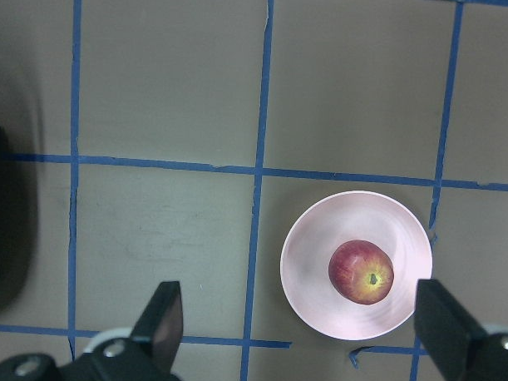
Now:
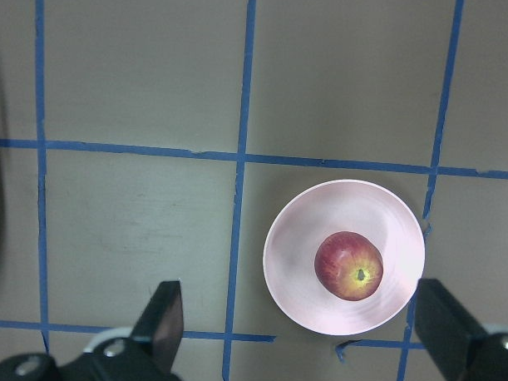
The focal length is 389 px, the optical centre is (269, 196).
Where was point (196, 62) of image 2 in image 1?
[219, 85]
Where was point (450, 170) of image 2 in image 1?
[453, 183]
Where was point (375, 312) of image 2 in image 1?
[386, 317]
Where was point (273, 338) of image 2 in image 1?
[289, 344]
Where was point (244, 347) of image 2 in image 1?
[261, 353]
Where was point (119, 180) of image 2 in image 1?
[145, 192]
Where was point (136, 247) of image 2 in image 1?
[160, 256]
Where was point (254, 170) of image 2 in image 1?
[271, 183]
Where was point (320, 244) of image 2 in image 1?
[334, 251]
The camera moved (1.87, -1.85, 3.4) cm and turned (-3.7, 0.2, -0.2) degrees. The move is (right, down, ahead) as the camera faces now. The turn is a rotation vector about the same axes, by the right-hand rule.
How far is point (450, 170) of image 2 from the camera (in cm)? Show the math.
Match in image 1: (453, 183)
Lens distortion: small
Without the rotation = (453, 183) rotated by (3.7, -0.2, 0.2) degrees = (452, 158)
Shift in y = 158 - 170 = -12 px
Pixels from centre = 158 - 196 = -38 px
Depth = (focal length × move down - pixels from centre × move ahead) / shift = (389 × (-1.85) - (-38) × 3.4) / (-12) = (-719.65 - (-129.2)) / (-12) = -590.45 / (-12) = 49.2 cm
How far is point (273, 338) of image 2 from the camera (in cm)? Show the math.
Match in image 1: (289, 344)
Lens distortion: small
Without the rotation = (289, 344) rotated by (3.7, -0.2, 0.2) degrees = (287, 316)
Shift in y = 316 - 338 = -22 px
Pixels from centre = 316 - 196 = 120 px
Depth = (focal length × move down - pixels from centre × move ahead) / shift = (389 × (-1.85) - 120 × 3.4) / (-22) = (-719.65 - 408) / (-22) = -1127.65 / (-22) = 51.3 cm
